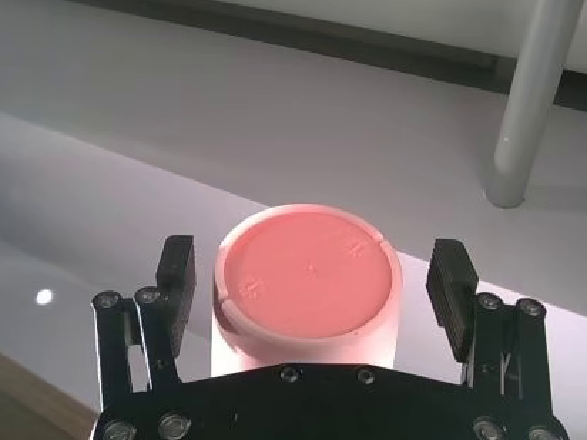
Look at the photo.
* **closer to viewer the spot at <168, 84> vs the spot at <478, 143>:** the spot at <478, 143>
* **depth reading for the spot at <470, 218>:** 28 in
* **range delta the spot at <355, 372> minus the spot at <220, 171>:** -27 in
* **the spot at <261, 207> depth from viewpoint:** 30 in
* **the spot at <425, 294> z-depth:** 28 in
